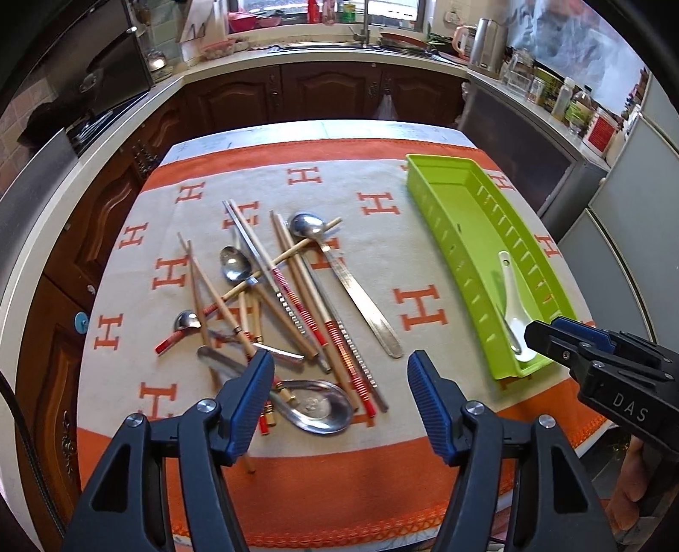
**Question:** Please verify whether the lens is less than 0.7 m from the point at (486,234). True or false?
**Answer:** True.

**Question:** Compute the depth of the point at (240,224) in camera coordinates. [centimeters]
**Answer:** 28.9 cm.

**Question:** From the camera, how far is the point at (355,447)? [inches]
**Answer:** 6.8 in.

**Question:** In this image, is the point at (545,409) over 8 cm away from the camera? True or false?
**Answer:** True.

